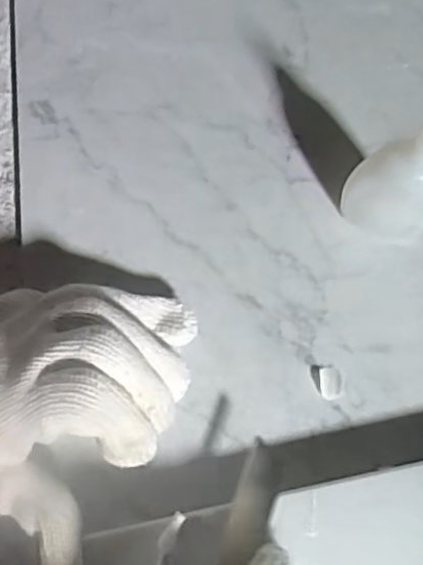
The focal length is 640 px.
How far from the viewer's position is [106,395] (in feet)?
0.801

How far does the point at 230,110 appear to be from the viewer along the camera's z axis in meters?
0.370

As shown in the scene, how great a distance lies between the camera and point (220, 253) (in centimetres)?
33.7

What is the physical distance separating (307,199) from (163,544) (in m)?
0.191

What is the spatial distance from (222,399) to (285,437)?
0.033 metres

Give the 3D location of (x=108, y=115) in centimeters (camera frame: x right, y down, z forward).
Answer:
(-6.1, -9.7, 36.3)

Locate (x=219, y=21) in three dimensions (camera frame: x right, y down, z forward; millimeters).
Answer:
(4, -163, 394)

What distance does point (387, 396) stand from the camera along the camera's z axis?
0.320 meters

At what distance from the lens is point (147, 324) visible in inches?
11.85

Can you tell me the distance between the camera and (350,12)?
15.95 inches

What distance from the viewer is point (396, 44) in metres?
0.401

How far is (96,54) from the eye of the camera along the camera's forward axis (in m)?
0.379

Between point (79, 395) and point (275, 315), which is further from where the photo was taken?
point (275, 315)

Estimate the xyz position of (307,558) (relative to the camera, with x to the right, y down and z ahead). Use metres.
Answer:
(0.037, 0.110, 0.271)

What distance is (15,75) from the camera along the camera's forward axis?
374mm

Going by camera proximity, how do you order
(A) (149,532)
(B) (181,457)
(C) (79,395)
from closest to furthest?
(C) (79,395), (A) (149,532), (B) (181,457)

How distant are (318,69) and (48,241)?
191 mm

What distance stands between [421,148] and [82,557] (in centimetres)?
22.2

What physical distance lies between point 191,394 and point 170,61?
0.201 m

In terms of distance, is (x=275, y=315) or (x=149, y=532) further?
(x=275, y=315)

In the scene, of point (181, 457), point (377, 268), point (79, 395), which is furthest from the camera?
point (377, 268)

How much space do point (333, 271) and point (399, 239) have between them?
0.039 m

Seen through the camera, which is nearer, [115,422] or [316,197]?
[115,422]
